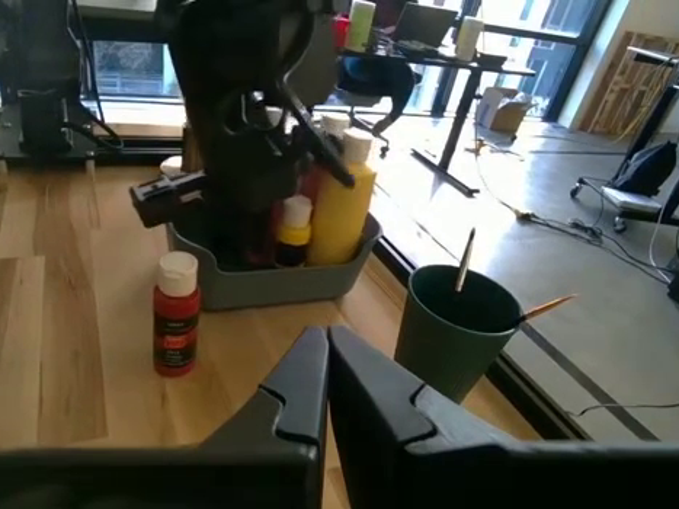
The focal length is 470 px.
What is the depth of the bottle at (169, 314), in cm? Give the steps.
Real span ≈ 3.1 cm
Edge pixels: (154, 314), (198, 314)
Span in the image = 198 - 154 = 44 px
Depth = focal length * real span / span in the image = 470 * 3.1 / 44 = 33.1 cm
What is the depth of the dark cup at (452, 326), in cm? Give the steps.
Real span ≈ 7.4 cm
Edge pixels: (408, 295), (496, 357)
Span in the image = sqrt((496 - 408)^2 + (357 - 295)^2) = 108 px
Depth = focal length * real span / span in the image = 470 * 7.4 / 108 = 32.2 cm
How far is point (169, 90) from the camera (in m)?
3.29
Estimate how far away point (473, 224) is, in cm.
270.6
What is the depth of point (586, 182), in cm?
333.1
